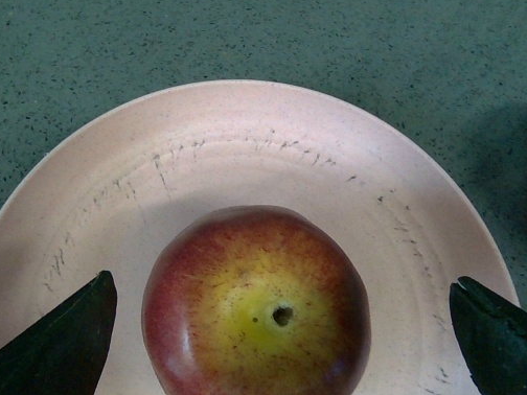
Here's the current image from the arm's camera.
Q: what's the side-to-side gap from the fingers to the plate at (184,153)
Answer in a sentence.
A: The left-right offset of the plate at (184,153) with respect to the end effector is 0.039 meters to the left.
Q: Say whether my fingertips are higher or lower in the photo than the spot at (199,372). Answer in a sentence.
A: In the photo, the fingertips appear higher than the spot at (199,372).
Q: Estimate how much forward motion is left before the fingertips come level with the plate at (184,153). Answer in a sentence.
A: Ignoring sideways offset, the plate at (184,153) is ahead of the fingertips along the approach axis by 0.122 meters.
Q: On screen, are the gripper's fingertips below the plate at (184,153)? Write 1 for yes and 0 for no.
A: 1.
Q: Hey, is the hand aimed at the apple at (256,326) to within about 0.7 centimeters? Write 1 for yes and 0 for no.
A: 0
